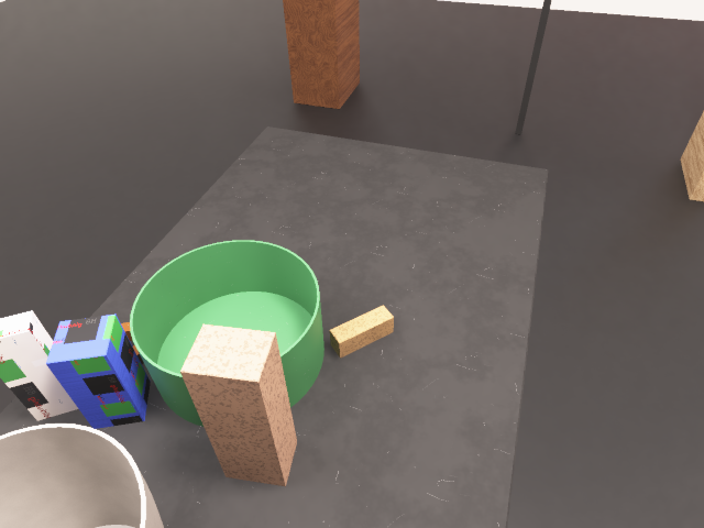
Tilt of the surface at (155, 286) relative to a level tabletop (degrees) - 89 degrees
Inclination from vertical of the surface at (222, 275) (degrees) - 0 degrees
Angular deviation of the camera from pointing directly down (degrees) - 47 degrees
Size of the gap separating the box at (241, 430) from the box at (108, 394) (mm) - 111 millimeters
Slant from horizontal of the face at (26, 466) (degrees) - 85 degrees
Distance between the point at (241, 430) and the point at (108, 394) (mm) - 174 millimeters
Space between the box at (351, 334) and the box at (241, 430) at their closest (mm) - 117 millimeters
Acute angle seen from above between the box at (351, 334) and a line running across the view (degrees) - 31 degrees
